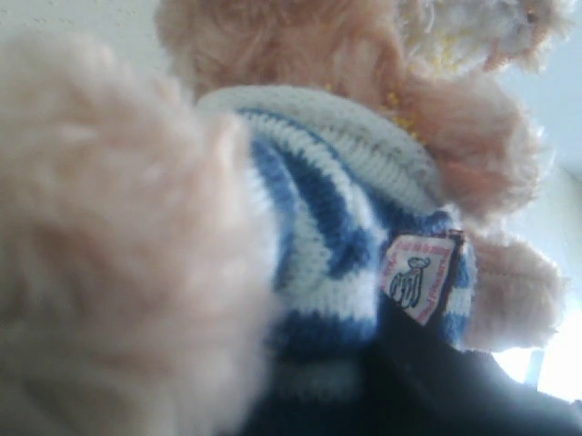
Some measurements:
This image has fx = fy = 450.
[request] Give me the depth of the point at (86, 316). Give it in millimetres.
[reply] 63 mm.
